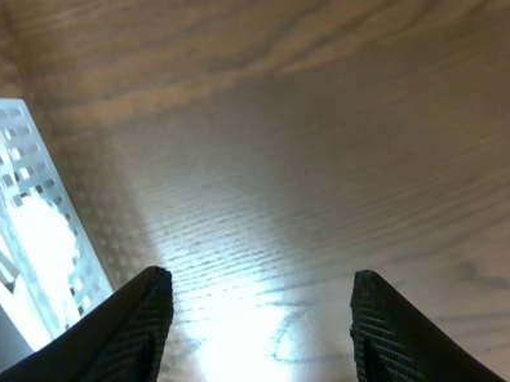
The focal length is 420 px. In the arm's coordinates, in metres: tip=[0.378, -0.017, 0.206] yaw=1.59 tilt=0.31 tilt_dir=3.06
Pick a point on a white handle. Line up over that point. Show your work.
White handle: at (29, 324)
Where the gripper would land: (251, 159)
Error right in the image ≈ -0.170 m
Error up in the image ≈ -0.128 m
Image right, in the arm's axes = (cos(yaw), sin(yaw)) = (cos(1.59), sin(1.59)) = (-0.019, 1.000)
Image up, in the arm's axes = (-sin(yaw), cos(yaw)) = (-1.000, -0.019)
Move = error right * image right + error up * image up = -0.170 * (-0.019, 1.000) + (-0.128) * (-1.000, -0.019) = (0.131, -0.168) m
Target = tip + move = (0.378, -0.017) + (0.131, -0.168) = (0.509, -0.185) m
Length of the move = sqrt(0.131^2 + (-0.168)^2) = 0.213 m
Lined up before the move (within 0.02 m)? 0.213 >= 0.02, so no
